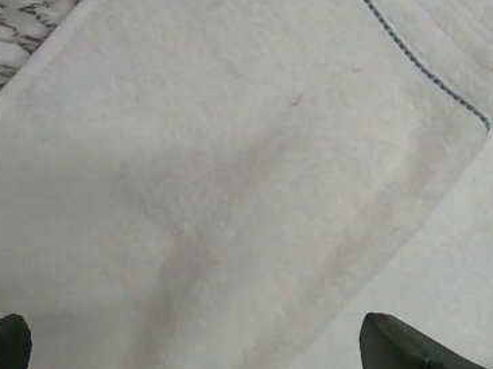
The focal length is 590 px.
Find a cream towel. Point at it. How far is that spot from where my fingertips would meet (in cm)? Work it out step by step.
Where the fingertips would meet: pixel (193, 326), depth ≈ 14.9 cm
Cream towel: pixel (226, 142), depth ≈ 24.3 cm
Ahead = object depth - fingertip depth = 24.3 - 14.9 = 9.4 cm
Right of the fingertips ≈ 0.9 cm
Down from the fingertips ≈ -6.5 cm
Total distance = √(ahead² + right² + down²) = √(9.4² + 0.9² + (-6.5)²) = 11.5 cm
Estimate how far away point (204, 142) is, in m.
0.240
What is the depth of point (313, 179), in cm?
26.0
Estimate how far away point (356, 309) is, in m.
0.280
